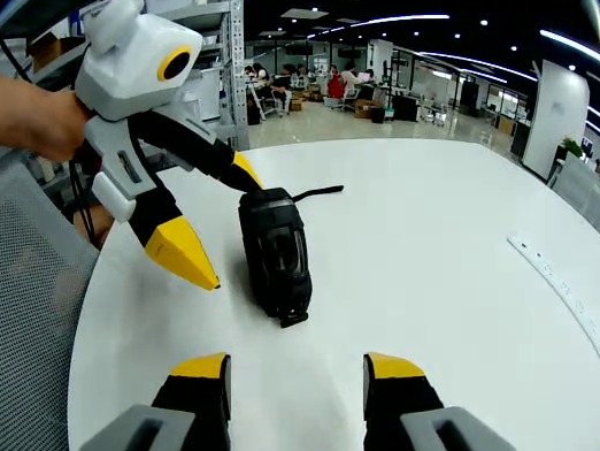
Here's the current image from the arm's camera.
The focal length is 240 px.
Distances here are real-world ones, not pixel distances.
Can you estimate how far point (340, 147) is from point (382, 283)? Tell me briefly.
The Euclidean distance from point (382, 283) to point (340, 147) measures 39.8 cm.
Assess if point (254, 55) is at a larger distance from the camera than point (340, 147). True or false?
true
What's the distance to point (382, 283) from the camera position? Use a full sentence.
Relative to the camera, point (382, 283) sits at a depth of 22.0 cm.
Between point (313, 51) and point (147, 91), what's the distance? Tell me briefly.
Between point (313, 51) and point (147, 91), the distance is 641.7 cm.
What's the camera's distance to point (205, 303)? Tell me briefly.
The camera depth at point (205, 303) is 20.1 cm.
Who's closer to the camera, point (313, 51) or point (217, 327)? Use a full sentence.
Between point (313, 51) and point (217, 327), the one more in the foreground is point (217, 327).
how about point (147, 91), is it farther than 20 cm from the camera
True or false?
false
